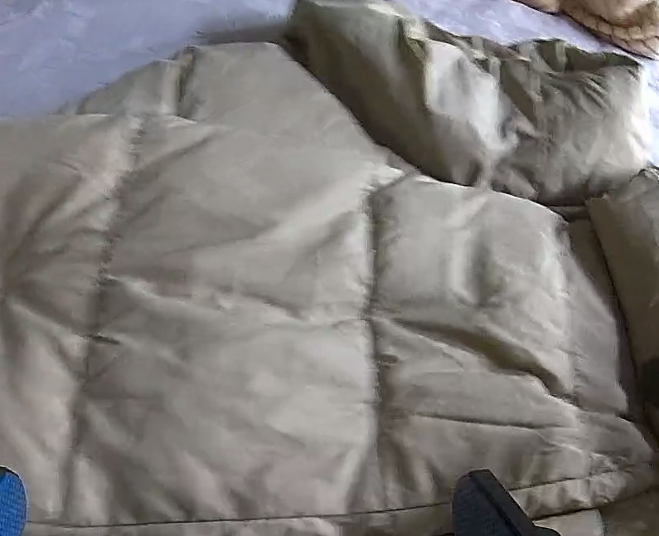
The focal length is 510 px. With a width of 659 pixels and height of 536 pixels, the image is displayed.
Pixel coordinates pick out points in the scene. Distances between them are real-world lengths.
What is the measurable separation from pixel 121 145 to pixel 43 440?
11.5 cm

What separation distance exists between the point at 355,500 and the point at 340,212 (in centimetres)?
10.7

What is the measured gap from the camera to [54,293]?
0.157 metres

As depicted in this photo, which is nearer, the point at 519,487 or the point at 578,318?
the point at 519,487

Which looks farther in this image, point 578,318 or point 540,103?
point 540,103

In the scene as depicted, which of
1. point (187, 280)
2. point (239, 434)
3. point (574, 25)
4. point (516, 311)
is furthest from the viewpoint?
point (574, 25)

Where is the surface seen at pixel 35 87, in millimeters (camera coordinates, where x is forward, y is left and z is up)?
(240, 160, 108)

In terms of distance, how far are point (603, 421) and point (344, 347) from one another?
0.114m

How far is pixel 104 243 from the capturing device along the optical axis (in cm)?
16.7

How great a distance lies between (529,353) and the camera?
185 millimetres

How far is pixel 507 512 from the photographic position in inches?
3.41

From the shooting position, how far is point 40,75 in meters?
0.246

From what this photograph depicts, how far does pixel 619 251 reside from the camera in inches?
9.08

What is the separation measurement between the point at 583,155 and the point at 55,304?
26.9cm

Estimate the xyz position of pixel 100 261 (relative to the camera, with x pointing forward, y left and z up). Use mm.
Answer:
(164, 79, 3)

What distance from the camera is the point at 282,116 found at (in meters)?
0.223

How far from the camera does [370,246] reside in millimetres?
194

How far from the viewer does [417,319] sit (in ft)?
0.599

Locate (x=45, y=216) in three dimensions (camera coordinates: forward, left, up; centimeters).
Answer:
(16.6, 10.4, 2.1)

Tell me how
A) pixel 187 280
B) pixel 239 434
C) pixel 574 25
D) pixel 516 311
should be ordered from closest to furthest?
pixel 239 434 → pixel 187 280 → pixel 516 311 → pixel 574 25

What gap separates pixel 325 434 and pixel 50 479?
0.084m

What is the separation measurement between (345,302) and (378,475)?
0.060 metres

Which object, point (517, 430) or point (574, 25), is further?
point (574, 25)
